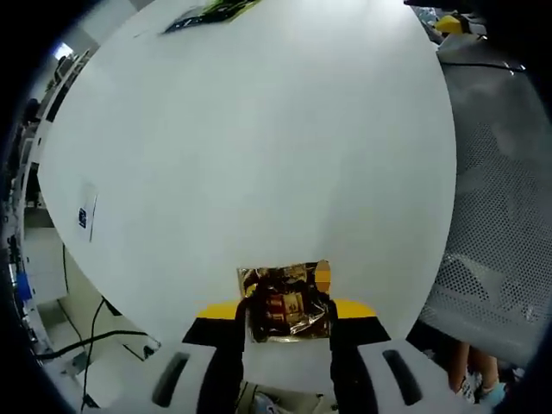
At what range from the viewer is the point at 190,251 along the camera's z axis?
0.394 feet

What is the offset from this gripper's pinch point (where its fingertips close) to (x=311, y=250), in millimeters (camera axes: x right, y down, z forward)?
(21, -29, -3)

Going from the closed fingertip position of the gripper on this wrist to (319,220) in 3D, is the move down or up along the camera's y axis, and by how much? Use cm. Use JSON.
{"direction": "up", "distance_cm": 4.9}

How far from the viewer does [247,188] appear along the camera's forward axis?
0.121 metres

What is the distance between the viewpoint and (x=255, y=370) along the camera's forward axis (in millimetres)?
120

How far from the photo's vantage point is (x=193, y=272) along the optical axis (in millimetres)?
120

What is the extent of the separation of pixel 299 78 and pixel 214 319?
184 mm

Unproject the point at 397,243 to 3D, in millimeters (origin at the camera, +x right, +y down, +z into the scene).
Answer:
(88, 20, 122)

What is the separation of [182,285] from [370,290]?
14.6cm

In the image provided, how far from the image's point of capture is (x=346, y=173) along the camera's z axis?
4.80 inches

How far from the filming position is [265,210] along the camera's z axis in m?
0.121

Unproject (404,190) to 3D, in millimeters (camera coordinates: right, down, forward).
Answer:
(97, -23, 122)

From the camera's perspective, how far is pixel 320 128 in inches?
4.80

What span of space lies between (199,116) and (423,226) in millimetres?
209

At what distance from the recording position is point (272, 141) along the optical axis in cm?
12.2

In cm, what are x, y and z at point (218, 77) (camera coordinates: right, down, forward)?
(-6.0, -12.9, 12.2)

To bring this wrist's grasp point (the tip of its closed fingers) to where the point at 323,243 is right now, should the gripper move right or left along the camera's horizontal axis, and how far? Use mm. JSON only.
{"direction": "right", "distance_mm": 29}

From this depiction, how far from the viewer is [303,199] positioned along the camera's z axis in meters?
0.121

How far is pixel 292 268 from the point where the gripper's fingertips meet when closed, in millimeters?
21

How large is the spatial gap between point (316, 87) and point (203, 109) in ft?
0.312

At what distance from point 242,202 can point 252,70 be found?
12.2 centimetres

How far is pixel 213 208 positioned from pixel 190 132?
0.067 metres
